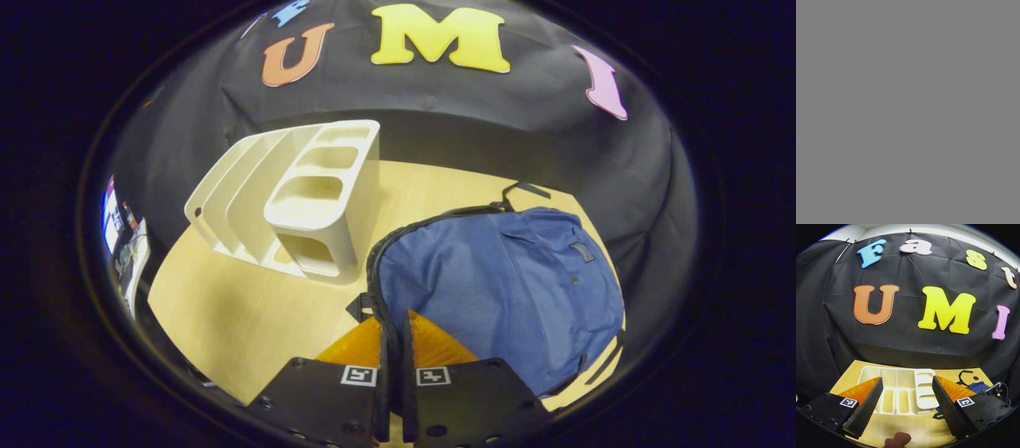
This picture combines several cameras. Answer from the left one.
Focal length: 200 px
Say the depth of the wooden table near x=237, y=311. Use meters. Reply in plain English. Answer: The camera is separated from the wooden table near x=237, y=311 by 0.288m.
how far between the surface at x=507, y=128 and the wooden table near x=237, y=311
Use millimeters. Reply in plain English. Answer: Measured in 3D, the distance from the surface at x=507, y=128 to the wooden table near x=237, y=311 is 782mm.
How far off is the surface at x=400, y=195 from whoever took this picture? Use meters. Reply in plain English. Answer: The surface at x=400, y=195 appears at a camera distance of 0.482m.
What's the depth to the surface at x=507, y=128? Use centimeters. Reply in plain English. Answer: In camera coordinates, the surface at x=507, y=128 has a depth of 39.6cm.
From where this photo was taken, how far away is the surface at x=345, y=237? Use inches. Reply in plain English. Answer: The camera sees the surface at x=345, y=237 at a depth of 8.7in.
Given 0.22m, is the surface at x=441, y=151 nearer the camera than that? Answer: no
